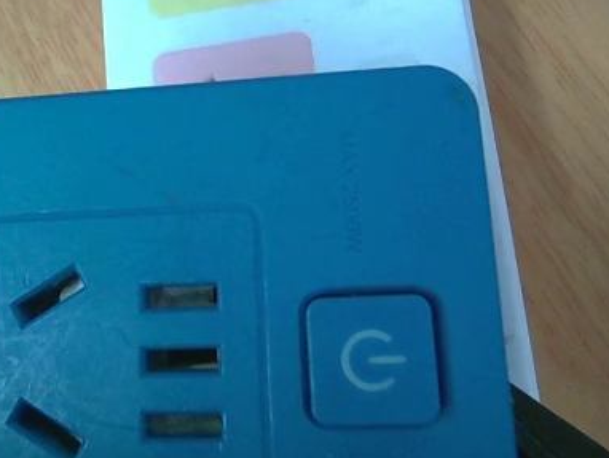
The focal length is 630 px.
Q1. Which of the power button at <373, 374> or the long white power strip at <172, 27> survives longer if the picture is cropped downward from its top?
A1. the power button

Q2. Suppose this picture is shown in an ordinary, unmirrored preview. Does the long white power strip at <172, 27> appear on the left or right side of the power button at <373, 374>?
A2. left

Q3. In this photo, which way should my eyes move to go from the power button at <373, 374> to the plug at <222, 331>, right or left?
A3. left

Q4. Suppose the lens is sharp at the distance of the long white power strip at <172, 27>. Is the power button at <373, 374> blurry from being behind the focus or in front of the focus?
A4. in front of the focus

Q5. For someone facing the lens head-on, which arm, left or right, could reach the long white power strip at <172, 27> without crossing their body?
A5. right

